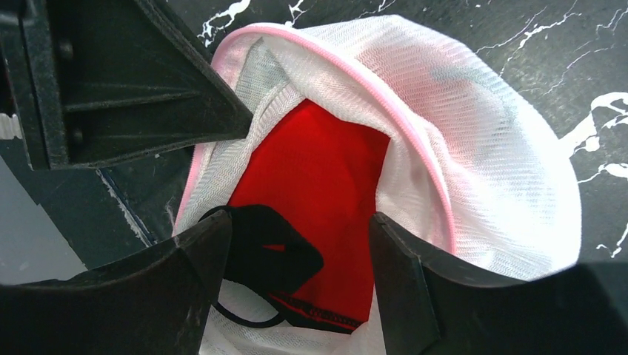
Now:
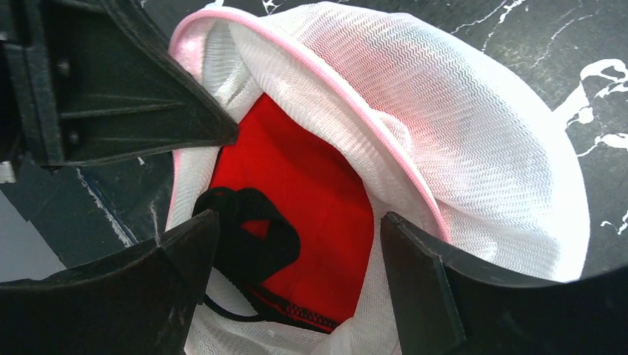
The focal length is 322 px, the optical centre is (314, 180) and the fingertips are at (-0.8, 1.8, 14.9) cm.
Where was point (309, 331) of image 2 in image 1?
[330, 333]
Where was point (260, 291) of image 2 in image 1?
[282, 296]
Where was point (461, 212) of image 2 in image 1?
[472, 222]
